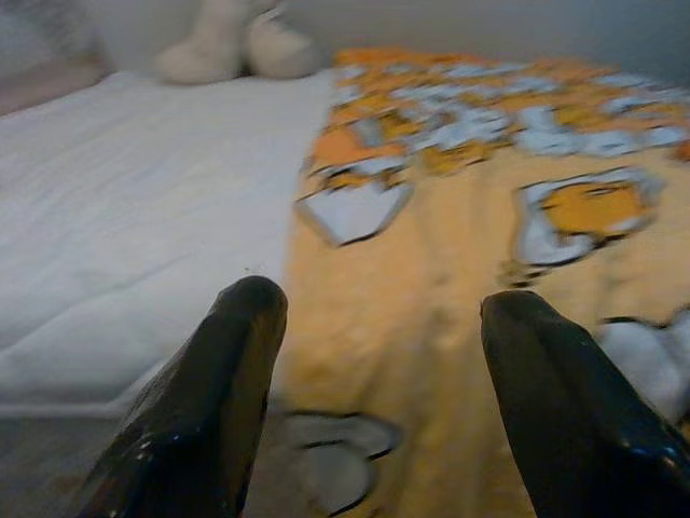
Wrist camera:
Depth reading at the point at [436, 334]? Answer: Looks like 387 mm.
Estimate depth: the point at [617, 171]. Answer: The depth is 561 mm.
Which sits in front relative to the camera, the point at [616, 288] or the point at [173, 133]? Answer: The point at [616, 288] is nearer the lens.
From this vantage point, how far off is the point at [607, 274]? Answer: Looks like 412 mm.
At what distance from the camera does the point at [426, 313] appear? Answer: 392 mm or so.
